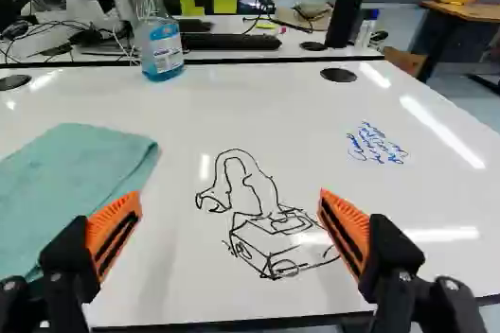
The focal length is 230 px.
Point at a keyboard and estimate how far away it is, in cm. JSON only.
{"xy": [193, 41], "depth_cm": 70.9}
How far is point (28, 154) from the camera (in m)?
0.330
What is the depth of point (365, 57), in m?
0.681
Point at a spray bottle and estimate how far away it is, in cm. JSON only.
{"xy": [155, 33], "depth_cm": 49.7}
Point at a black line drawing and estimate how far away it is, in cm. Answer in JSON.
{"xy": [265, 225], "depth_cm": 26.1}
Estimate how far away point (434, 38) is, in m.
1.928
